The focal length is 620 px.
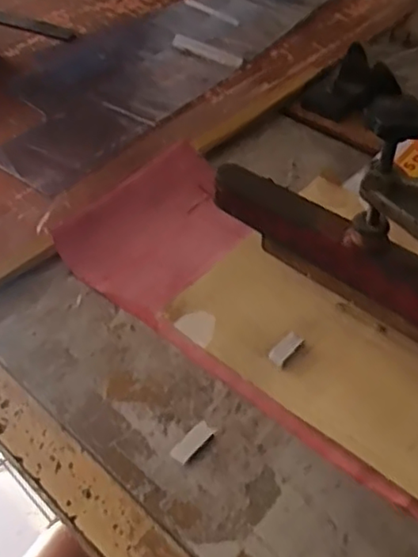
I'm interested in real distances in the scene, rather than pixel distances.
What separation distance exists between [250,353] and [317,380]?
0.051 meters

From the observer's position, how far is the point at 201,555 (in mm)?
369

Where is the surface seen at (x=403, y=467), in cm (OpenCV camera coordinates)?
(12.0, 11.6, 39.8)

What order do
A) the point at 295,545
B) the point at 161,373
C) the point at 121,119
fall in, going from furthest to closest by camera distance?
the point at 121,119 > the point at 161,373 > the point at 295,545

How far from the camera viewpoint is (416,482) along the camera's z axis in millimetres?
393

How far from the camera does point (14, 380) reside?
44.5 centimetres

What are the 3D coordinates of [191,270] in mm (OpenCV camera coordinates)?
(-14, -7, 519)

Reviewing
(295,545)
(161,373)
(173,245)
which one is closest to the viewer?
(295,545)

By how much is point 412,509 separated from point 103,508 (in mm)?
185

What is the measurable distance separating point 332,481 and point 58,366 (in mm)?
203

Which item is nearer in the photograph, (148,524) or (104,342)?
(148,524)

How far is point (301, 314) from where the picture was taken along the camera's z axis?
48.1cm

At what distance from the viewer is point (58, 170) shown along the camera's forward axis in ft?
1.976

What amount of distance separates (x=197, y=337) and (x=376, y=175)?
0.602 ft

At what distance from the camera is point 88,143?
0.609m

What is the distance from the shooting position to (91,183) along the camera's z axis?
1.837 feet

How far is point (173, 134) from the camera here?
24.35 inches

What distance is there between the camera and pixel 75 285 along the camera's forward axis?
19.76 inches

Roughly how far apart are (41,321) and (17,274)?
2.19 inches

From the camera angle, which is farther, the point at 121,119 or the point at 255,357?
the point at 121,119

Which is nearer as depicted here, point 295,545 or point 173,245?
point 295,545

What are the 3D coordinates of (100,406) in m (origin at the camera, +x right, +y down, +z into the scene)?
(-0.074, 0.087, 0.431)

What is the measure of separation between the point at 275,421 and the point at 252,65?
1.486 feet
